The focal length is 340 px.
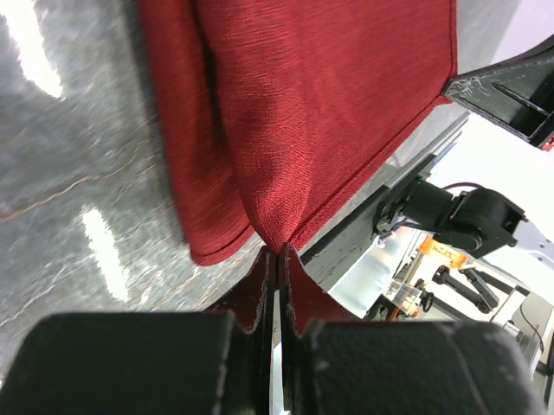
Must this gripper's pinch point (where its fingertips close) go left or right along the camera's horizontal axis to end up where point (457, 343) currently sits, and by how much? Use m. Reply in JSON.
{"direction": "right", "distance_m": 0.018}

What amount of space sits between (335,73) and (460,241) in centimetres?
37.1

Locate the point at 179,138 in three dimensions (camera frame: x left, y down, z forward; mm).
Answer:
(38, -26, 127)

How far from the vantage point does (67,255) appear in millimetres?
122

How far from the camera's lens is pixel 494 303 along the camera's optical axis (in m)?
1.34

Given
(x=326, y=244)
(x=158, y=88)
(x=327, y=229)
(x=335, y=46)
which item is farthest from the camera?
(x=326, y=244)

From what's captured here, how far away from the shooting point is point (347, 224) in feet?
1.26

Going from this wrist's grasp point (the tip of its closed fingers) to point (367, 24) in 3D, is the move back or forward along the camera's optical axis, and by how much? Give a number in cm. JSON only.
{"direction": "forward", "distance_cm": 4.2}

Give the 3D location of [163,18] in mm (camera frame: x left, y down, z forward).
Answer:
(36, -58, 101)

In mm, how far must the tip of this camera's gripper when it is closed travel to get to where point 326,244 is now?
218

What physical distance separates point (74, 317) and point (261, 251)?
10.6 centimetres

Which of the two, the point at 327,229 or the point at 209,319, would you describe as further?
the point at 327,229

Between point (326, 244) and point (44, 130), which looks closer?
point (44, 130)

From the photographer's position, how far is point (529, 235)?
0.43m

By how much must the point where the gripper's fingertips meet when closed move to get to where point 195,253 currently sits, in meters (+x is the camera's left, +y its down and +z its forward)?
(0.042, 0.004, 0.023)

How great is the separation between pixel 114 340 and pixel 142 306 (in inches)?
5.97

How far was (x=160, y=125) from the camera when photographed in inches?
4.90

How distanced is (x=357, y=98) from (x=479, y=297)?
1.46 m

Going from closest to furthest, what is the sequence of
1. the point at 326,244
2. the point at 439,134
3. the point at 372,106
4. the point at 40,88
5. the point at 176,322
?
the point at 176,322
the point at 40,88
the point at 372,106
the point at 326,244
the point at 439,134

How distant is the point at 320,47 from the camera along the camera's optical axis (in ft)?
0.55

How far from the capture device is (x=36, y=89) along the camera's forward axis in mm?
89

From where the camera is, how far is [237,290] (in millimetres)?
94

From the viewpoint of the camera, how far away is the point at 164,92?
115mm

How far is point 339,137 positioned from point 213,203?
90mm

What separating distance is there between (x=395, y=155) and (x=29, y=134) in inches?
14.48

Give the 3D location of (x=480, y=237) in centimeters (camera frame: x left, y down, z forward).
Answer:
(-26.2, 3.7, 44.4)

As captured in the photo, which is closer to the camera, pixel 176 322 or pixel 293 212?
pixel 176 322
